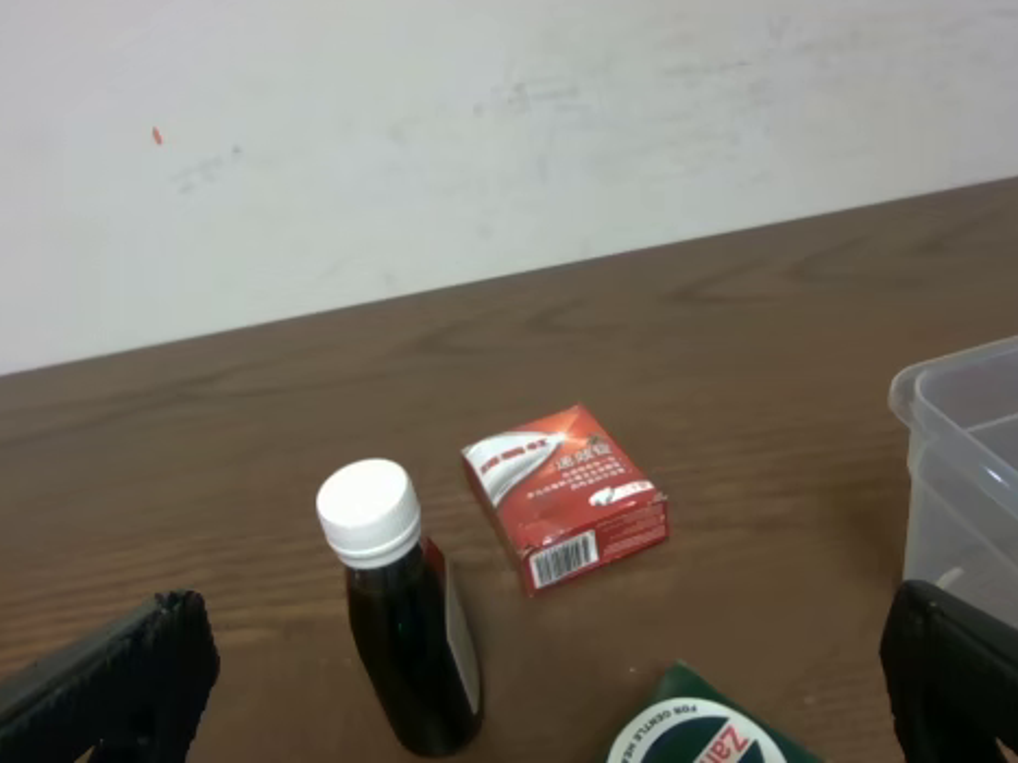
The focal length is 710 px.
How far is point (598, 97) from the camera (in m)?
0.552
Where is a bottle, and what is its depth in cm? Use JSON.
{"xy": [417, 650], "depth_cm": 23.4}
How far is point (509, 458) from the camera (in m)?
0.347
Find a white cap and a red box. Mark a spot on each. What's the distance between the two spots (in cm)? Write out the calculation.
White cap: at (367, 502), depth ≈ 22.0 cm
Red box: at (576, 504), depth ≈ 31.5 cm
Offset across the image ≈ 7.3 cm
Depth offset = 31.5 - 22.0 = 9.5 cm
Distance = √(offset across the image² + depth offset²) = √(7.3² + 9.5²) = 12.0 cm
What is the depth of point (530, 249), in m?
0.609
